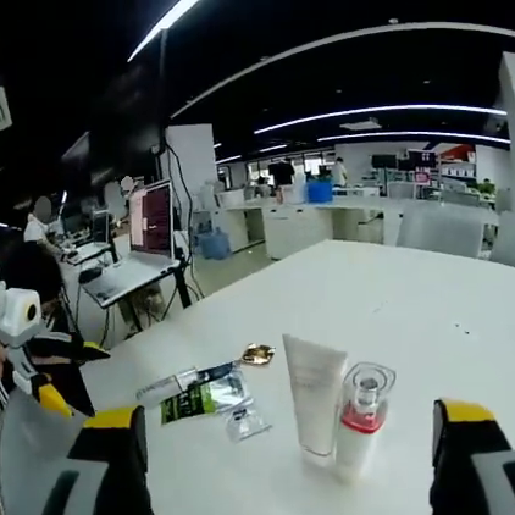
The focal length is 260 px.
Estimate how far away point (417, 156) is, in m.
3.952
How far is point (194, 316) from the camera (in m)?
0.669
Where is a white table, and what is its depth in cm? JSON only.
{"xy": [486, 355], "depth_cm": 38.1}
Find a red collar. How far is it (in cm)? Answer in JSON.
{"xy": [356, 419], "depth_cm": 19.4}
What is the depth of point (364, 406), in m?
0.190
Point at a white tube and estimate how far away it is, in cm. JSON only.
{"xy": [314, 394], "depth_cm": 21.8}
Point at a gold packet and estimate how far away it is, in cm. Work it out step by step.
Location: (259, 355)
Opposite edges: (242, 353), (273, 356)
Apparent size = √((273 - 242)² + (356 - 353)²) = 31 px
Actual size ≈ 6.3 cm
Depth = focal length × actual size / apparent size = 260 × 6.3 / 31 = 52.8 cm
